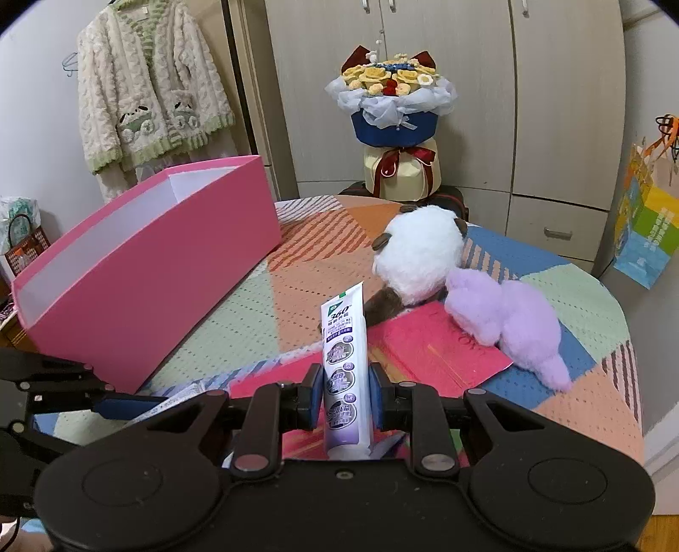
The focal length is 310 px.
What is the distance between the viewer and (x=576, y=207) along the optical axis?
29.04 inches

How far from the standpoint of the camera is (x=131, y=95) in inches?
26.23

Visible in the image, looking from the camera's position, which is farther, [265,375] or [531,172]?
[531,172]

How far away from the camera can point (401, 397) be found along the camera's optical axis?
0.313 ft

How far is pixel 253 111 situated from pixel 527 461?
127.5 cm

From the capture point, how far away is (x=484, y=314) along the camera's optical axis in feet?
0.67

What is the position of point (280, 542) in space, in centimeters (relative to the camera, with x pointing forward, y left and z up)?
(3.8, 1.0, -3.8)

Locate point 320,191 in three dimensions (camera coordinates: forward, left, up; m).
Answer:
(1.032, 0.076, 0.365)

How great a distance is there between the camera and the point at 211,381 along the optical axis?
0.23 metres

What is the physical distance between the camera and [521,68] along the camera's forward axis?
1.832 ft

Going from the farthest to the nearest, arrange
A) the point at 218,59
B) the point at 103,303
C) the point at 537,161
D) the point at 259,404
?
the point at 218,59 → the point at 537,161 → the point at 103,303 → the point at 259,404

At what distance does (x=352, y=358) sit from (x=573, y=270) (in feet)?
1.06

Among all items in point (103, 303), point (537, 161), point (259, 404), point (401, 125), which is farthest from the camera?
point (537, 161)

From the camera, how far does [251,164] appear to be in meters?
0.30

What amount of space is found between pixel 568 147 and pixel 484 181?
28.8 cm

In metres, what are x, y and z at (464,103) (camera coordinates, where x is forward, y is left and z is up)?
(0.690, -0.329, 0.527)

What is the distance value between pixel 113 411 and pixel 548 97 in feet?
3.33

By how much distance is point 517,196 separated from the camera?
800 millimetres

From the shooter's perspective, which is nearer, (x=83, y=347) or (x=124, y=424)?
(x=83, y=347)

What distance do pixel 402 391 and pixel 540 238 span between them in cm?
99.7

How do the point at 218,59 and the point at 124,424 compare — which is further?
the point at 218,59

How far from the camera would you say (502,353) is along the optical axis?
20.1cm

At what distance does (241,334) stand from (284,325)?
1.56 inches
